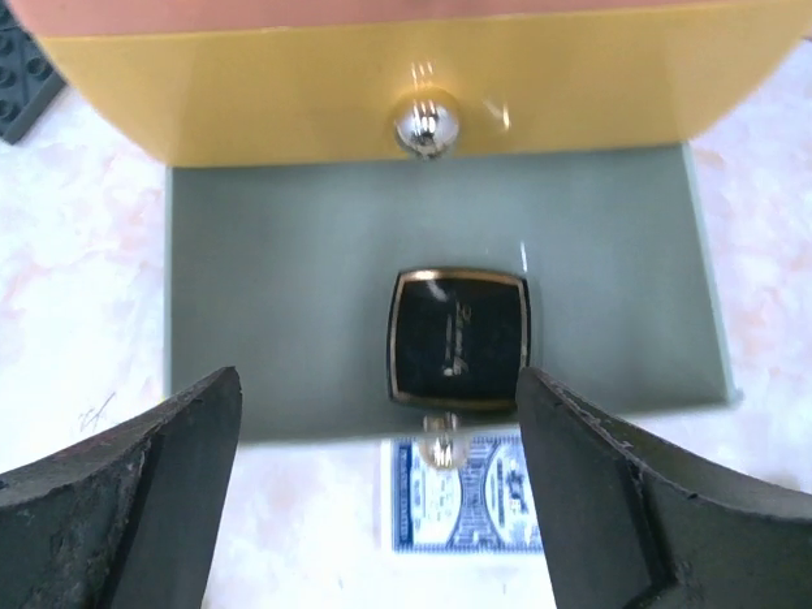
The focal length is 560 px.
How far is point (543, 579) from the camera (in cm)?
28.2
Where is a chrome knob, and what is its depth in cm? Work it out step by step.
Location: (427, 124)
Endpoints: (396, 128), (458, 128)
Span in pixels = 458 - 396 = 62 px
Real span ~ 2.0 cm
Distance from the camera = focal length * real span / span in pixels = 560 * 2.0 / 62 = 18.1 cm
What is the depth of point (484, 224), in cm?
29.8
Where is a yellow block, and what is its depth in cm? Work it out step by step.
Location: (607, 78)
Endpoints: (94, 105), (776, 66)
Span in pixels = sqrt((776 - 94)**2 + (105 - 66)**2) = 683 px
Real span ~ 21.7 cm
Distance from the camera = focal length * real span / span in pixels = 560 * 21.7 / 683 = 17.8 cm
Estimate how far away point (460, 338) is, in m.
0.261
